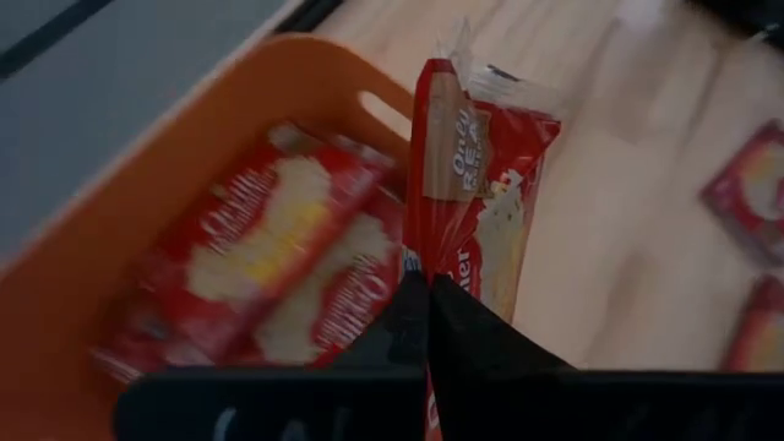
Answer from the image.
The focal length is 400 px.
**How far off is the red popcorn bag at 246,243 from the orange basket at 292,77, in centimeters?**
Around 11.8 centimeters, point to point.

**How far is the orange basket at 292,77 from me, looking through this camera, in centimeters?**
I'd estimate 27.4 centimeters.

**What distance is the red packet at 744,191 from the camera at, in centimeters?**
It's 42.0 centimeters away.

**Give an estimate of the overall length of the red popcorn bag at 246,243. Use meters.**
That's around 0.153 meters.

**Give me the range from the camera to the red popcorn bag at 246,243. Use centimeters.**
Its depth is about 24.7 centimeters.

